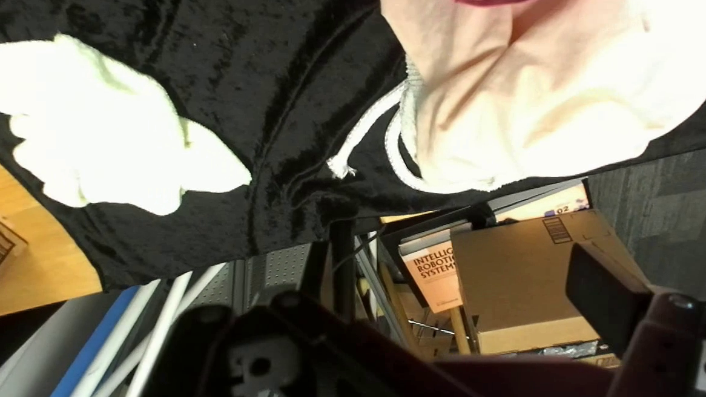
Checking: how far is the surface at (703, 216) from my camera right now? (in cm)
203.7 cm.
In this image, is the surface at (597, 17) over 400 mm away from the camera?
No.
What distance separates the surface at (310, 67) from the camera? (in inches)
16.5 in.
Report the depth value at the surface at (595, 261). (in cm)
14.1 cm.
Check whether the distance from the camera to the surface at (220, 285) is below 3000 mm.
Yes.
